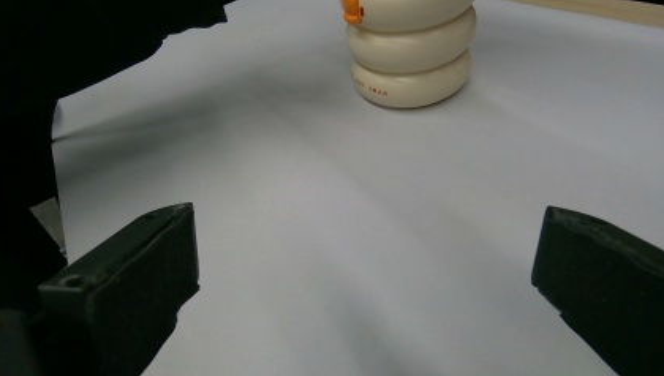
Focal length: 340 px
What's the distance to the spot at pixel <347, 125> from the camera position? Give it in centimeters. Around 28.9 centimeters
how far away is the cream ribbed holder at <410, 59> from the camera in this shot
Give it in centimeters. Around 25.1 centimeters
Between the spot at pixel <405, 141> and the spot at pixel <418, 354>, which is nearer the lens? The spot at pixel <418, 354>
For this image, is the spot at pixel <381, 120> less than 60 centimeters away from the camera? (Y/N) Y
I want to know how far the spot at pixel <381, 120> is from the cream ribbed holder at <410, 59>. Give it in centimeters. Around 5.4 centimeters
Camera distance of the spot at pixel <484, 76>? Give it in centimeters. Around 30.0 centimeters
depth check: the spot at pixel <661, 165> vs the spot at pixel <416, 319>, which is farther The spot at pixel <661, 165>
